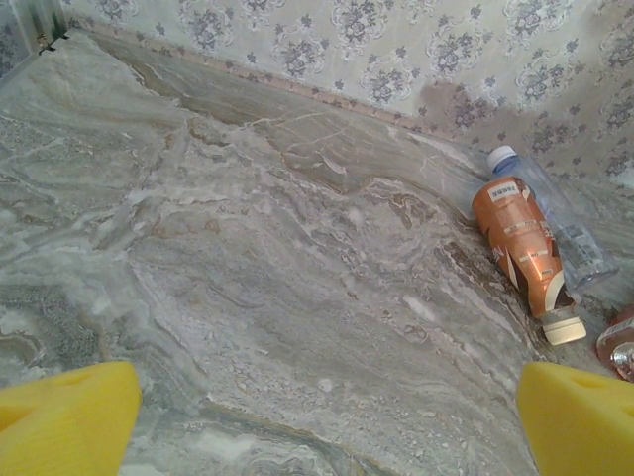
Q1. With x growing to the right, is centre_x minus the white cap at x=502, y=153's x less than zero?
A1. Yes.

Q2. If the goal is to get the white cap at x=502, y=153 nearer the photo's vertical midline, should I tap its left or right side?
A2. Right.

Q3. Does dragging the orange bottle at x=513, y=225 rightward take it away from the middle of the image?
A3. Yes.

